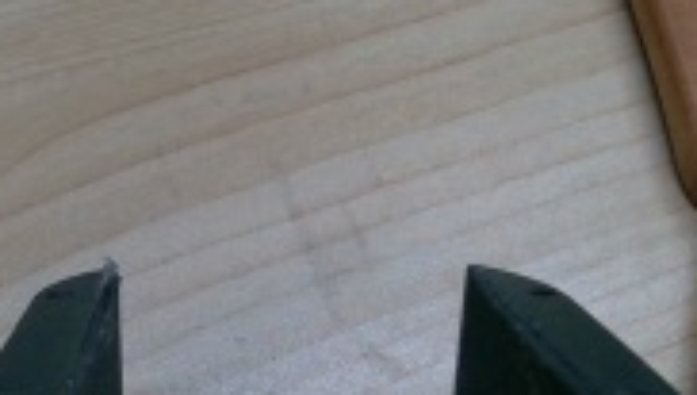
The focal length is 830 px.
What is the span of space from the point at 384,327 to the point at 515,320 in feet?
0.17

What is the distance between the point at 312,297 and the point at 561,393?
0.07 metres

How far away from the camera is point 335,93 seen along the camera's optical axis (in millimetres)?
159

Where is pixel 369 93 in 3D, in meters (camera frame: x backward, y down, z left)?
(-0.160, -0.019, -0.003)

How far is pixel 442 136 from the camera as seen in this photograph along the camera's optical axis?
15.8 cm

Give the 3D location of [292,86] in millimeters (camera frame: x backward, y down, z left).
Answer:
(-158, -20, 11)

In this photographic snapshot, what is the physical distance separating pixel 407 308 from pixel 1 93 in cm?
8.2

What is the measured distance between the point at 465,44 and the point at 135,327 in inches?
3.30

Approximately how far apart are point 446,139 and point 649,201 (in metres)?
0.04

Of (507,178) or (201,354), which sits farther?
(507,178)

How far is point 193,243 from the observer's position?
140 mm

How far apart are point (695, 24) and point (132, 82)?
104 millimetres

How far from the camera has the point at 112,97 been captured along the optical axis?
151 millimetres

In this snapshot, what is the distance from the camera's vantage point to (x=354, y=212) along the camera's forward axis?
148mm

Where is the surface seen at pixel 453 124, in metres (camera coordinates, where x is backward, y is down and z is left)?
(-0.160, -0.013, -0.018)

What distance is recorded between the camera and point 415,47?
16.7 centimetres

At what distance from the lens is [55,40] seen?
15.5cm

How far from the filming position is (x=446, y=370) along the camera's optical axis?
0.14 meters

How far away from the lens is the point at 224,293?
0.449ft
